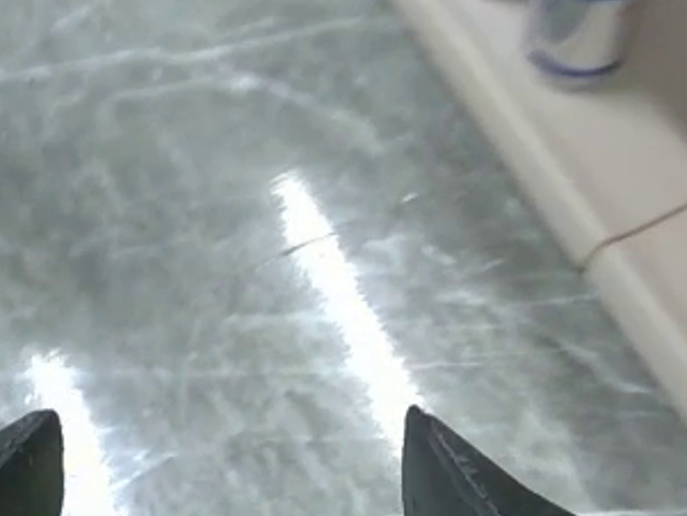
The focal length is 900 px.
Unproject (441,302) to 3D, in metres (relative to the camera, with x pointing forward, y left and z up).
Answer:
(0.457, -0.048, -0.023)

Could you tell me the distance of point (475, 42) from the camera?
0.495m

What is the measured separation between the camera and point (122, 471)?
428 mm

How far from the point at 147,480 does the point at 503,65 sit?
0.281 metres

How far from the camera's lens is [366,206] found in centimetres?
48.5

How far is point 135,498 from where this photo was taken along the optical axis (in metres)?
0.422

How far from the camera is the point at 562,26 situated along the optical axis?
442 millimetres

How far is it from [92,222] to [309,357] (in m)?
0.148

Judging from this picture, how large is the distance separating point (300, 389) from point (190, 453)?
62 millimetres

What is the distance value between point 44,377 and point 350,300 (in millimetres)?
164

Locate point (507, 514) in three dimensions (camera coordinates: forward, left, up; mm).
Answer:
(98, -18, -28)

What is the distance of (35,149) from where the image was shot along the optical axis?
1.701ft

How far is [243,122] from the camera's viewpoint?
0.515m

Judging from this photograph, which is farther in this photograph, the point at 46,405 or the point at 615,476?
the point at 46,405

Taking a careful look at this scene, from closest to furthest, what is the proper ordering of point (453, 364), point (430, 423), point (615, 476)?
point (430, 423) < point (615, 476) < point (453, 364)

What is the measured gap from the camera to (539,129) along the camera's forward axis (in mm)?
468

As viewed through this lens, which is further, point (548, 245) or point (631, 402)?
point (548, 245)

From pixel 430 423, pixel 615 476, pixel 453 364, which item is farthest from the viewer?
pixel 453 364

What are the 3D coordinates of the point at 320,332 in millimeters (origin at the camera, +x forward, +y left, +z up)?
(454, 12, -38)

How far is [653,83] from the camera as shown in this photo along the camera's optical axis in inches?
18.75

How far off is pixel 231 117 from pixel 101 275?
0.118 metres

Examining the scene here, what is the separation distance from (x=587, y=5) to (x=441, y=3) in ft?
0.345

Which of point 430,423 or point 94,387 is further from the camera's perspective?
point 94,387
